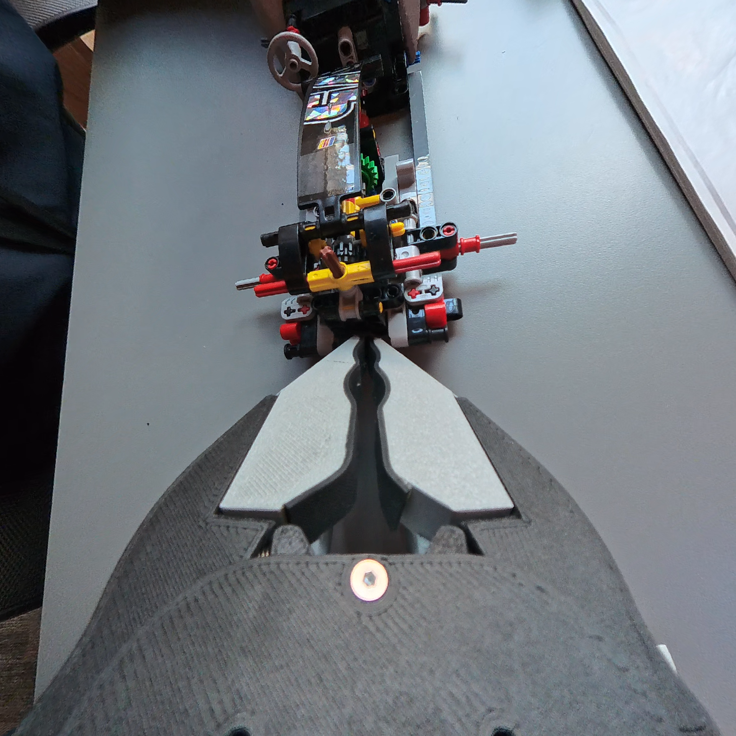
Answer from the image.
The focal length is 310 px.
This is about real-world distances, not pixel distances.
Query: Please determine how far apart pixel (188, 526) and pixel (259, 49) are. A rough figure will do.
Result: That's roughly 12 inches.
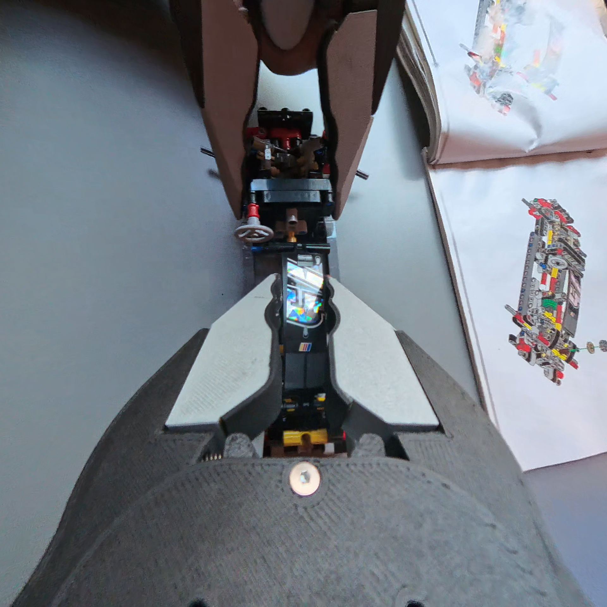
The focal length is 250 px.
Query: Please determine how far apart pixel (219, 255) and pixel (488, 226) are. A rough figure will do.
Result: That's roughly 9 inches.
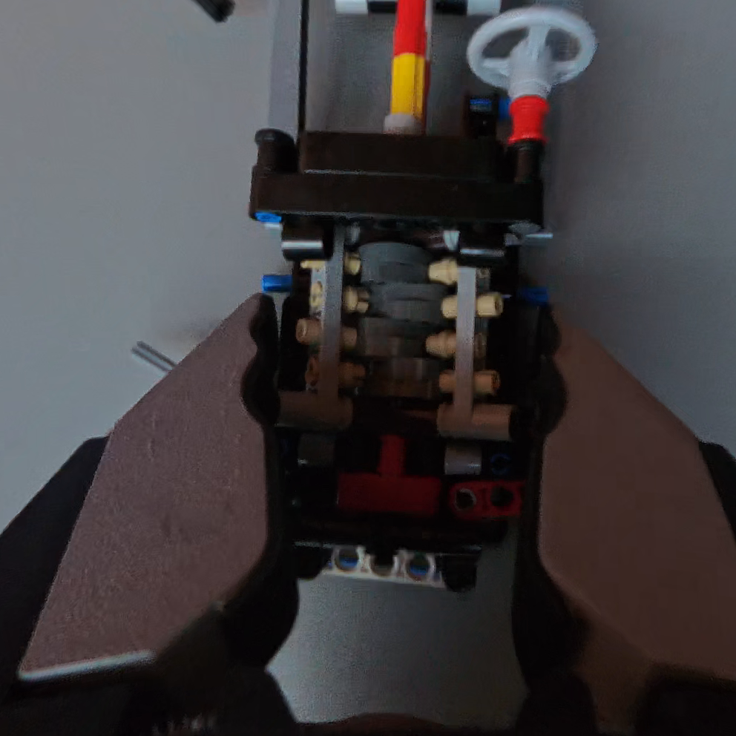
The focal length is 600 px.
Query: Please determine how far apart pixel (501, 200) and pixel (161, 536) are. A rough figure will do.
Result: That's roughly 3 inches.
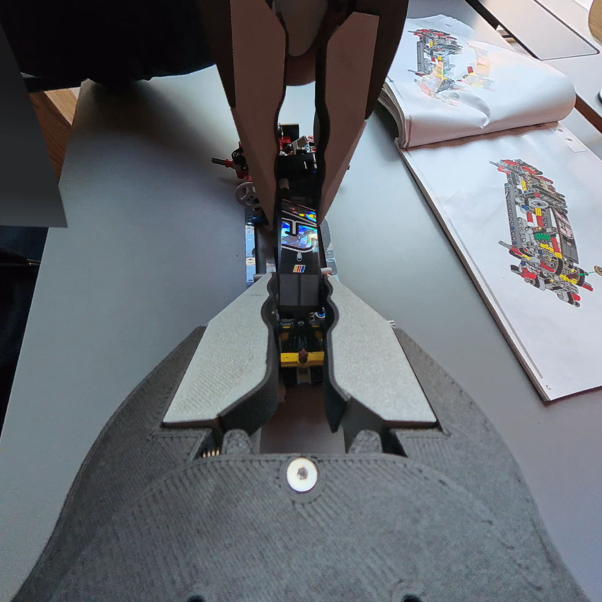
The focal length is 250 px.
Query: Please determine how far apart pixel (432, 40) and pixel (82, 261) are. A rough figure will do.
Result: That's roughly 18 inches.
